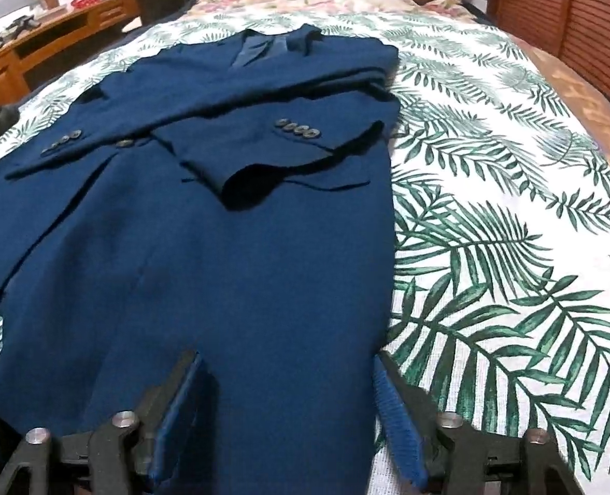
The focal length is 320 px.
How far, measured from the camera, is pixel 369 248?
0.481 feet

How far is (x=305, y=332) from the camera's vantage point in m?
0.12

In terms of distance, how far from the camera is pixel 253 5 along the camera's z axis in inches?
43.96

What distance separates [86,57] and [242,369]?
194.8cm

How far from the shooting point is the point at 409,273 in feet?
0.47

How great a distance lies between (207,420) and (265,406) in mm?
21

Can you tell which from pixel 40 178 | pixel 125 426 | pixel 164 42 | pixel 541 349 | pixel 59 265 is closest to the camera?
pixel 125 426

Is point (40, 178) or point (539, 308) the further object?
point (40, 178)

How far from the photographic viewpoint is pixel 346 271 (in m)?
0.14

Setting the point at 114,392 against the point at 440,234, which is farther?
the point at 440,234

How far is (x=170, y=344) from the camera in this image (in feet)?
0.38

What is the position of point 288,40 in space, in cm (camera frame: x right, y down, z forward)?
(-2.2, -35.2, 45.7)

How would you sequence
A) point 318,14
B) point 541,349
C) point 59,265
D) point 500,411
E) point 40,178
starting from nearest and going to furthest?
1. point 500,411
2. point 541,349
3. point 59,265
4. point 40,178
5. point 318,14

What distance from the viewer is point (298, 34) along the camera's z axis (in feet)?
1.49

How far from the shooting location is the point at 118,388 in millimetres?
101

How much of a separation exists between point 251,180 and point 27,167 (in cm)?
26.5

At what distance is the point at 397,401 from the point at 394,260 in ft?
0.25

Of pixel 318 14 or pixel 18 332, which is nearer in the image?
pixel 18 332

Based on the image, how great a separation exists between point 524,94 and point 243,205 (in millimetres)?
450

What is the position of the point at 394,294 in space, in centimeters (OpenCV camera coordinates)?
(3.9, 2.0, 13.4)

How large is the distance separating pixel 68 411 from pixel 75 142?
0.28 m

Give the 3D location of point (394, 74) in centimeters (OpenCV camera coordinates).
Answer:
(12.4, -23.7, 37.7)

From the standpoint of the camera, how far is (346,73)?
303 mm
